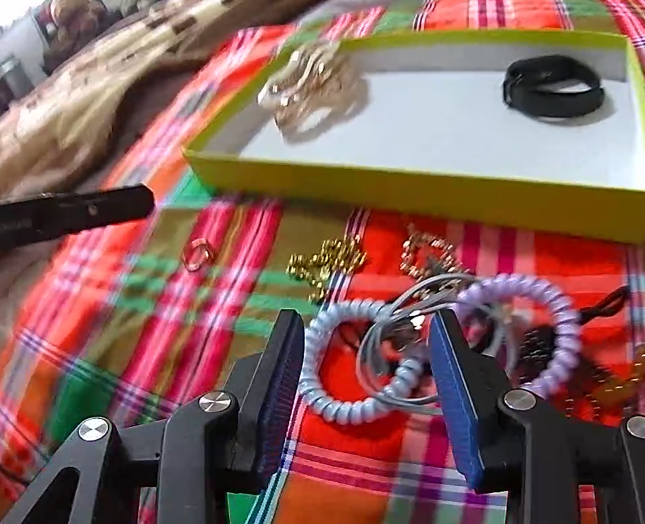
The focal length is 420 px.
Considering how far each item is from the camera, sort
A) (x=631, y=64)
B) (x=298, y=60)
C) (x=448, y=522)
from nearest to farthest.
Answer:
(x=448, y=522) < (x=631, y=64) < (x=298, y=60)

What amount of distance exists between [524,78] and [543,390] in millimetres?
196

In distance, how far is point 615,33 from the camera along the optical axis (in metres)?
0.235

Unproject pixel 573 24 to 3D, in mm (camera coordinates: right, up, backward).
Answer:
(207, 195, -257)

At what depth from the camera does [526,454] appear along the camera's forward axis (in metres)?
0.062

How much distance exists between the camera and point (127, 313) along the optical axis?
9.45 inches

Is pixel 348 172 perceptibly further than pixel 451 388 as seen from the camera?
Yes

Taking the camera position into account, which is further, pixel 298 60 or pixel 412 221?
pixel 298 60

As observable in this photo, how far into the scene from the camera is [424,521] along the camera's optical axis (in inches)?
4.75

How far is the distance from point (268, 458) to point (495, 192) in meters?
0.137

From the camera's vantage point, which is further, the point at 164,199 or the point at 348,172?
the point at 164,199

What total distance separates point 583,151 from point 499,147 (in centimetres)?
4.8

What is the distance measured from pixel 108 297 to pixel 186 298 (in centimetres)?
7.3

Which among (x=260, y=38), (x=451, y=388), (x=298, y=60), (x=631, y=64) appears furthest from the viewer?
(x=260, y=38)

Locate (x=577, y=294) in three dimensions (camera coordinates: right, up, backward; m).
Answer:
(0.104, -0.016, -0.147)

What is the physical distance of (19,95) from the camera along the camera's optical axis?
6.116ft

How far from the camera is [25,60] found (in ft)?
5.993

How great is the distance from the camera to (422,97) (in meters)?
0.261

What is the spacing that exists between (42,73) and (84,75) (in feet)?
4.456

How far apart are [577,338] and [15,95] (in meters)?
2.800

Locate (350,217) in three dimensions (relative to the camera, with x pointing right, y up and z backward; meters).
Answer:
(0.015, 0.023, -0.218)

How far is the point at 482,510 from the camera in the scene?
116 mm

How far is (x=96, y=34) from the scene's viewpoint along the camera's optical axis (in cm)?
170.4
